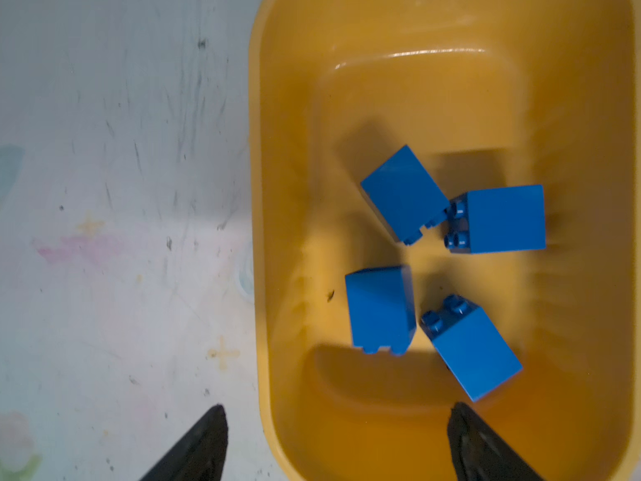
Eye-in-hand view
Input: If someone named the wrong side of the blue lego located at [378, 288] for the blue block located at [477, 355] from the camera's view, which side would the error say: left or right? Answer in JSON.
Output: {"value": "left"}
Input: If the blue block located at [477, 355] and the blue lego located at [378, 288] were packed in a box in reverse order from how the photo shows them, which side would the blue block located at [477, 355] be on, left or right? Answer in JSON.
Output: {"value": "left"}
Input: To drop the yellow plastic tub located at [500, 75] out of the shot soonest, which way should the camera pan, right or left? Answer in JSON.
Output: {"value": "left"}
